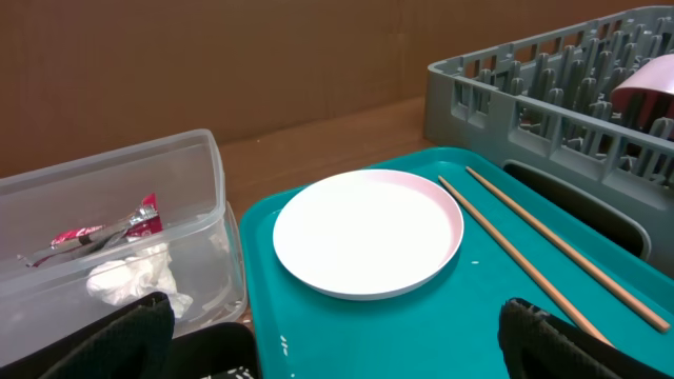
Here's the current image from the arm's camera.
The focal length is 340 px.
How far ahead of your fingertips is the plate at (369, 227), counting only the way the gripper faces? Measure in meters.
Approximately 0.227 meters.
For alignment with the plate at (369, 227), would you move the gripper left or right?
Right.
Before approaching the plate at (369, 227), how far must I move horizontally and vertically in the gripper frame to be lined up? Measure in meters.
Right by 0.032 meters, down by 0.116 meters.
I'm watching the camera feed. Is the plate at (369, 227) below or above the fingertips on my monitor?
Above.
